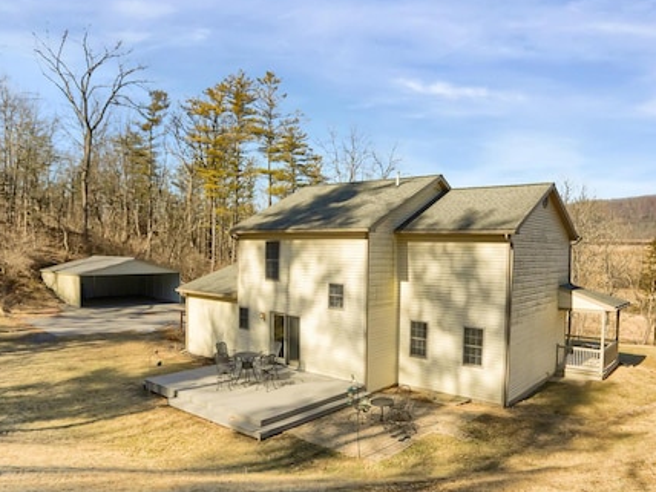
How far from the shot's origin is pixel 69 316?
2880cm

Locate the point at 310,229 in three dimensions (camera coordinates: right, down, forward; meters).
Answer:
(-0.52, -0.53, 15.35)

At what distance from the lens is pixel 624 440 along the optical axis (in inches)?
402

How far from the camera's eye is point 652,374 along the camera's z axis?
16329mm

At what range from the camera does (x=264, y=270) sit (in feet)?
56.9

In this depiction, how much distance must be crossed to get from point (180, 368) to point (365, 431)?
8477 millimetres

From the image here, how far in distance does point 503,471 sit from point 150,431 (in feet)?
27.5

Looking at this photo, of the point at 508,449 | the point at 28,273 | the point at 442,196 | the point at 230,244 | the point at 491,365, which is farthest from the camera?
the point at 230,244

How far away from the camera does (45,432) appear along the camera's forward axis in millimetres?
10998

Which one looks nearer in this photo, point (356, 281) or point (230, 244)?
point (356, 281)

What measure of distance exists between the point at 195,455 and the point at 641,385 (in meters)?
14.4

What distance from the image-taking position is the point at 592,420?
39.8ft

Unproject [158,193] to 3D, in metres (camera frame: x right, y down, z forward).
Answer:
(-18.15, -5.54, 52.66)

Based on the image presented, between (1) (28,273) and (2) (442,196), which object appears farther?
(1) (28,273)

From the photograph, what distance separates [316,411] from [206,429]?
2.82 metres

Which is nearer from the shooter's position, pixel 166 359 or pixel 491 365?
pixel 491 365

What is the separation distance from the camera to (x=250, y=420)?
11568 mm

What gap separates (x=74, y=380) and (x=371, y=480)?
11242 millimetres

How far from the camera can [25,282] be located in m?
35.5

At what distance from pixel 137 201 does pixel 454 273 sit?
4596 cm

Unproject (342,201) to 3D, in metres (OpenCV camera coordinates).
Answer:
(0.60, -1.64, 17.68)

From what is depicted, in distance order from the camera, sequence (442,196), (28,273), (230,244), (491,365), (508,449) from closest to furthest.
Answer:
(508,449)
(491,365)
(442,196)
(28,273)
(230,244)

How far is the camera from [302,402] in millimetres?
12651
